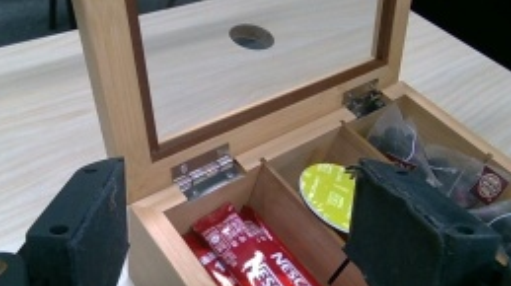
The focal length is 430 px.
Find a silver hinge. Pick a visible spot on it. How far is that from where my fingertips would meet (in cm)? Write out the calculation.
Where the fingertips would meet: at (241, 198), depth ≈ 11.4 cm
Silver hinge: at (210, 170), depth ≈ 23.3 cm
Forward = object depth − fingertip depth = 23.3 − 11.4 = 11.9 cm
Right of the fingertips ≈ -0.7 cm
Down from the fingertips ≈ -0.7 cm
Distance = √(forward² + right² + down²) = √(11.9² + (-0.7)² + (-0.7)²) = 11.9 cm
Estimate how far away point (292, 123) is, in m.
0.26
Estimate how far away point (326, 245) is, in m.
0.22
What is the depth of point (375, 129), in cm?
28.3
